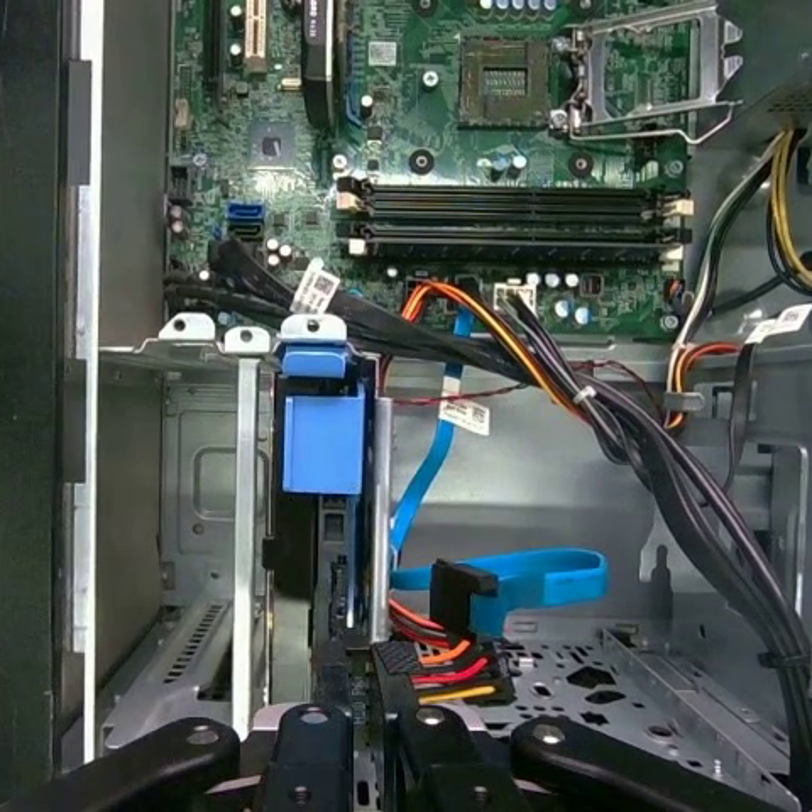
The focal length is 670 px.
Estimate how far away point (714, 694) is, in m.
0.27
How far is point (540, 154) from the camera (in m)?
0.32
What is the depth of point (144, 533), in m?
0.29
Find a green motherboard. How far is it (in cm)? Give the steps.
Position in the image: (450, 85)
Endpoints: (172, 156), (686, 171)
Size in pixels = √((686 - 172)² + (171 - 156)²) = 514 px
Actual size ≈ 24.4 cm
Depth = focal length · actual size / size in pixels = 670 · 24.4 / 514 = 31.8 cm
